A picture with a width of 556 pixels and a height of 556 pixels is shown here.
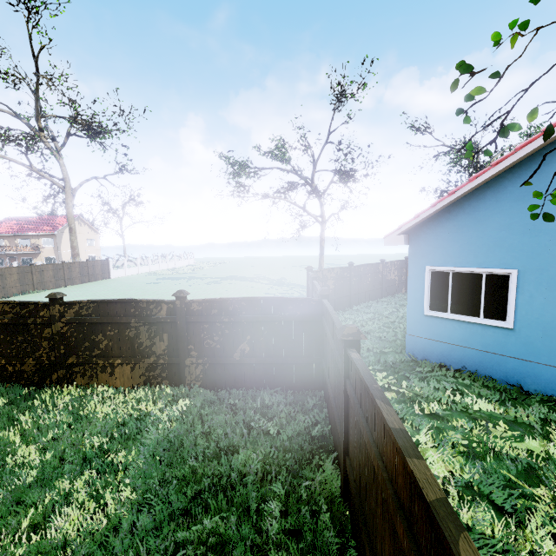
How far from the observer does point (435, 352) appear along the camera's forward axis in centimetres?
795

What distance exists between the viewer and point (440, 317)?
7.76 meters

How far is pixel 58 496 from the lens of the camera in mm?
3893

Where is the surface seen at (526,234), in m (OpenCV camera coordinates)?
(5.60, -0.97, 6.26)

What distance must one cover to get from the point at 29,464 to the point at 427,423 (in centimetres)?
713

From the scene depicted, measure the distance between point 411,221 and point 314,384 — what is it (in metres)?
5.17

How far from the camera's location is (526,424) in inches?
216

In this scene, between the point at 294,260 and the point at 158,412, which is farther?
the point at 294,260

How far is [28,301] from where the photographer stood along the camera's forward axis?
6797 mm

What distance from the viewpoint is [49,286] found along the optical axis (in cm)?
2583

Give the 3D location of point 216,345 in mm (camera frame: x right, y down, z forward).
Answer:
(-1472, 1618, 6680)

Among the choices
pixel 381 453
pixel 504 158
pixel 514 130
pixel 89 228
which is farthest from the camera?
pixel 89 228

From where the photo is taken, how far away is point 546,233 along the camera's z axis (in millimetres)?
6023

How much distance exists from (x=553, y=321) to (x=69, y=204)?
160 feet

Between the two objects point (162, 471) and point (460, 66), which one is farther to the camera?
point (162, 471)

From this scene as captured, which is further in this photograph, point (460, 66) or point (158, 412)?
point (158, 412)

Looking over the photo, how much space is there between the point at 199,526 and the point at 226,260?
75755 mm

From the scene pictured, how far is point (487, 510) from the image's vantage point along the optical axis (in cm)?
346

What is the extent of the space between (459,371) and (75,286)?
32506 millimetres

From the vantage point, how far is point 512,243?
646cm

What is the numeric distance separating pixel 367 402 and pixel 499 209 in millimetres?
6616

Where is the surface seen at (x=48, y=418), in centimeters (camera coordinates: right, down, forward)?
(-477, 291, 577)

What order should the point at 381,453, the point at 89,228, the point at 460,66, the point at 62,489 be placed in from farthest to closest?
the point at 89,228, the point at 62,489, the point at 460,66, the point at 381,453
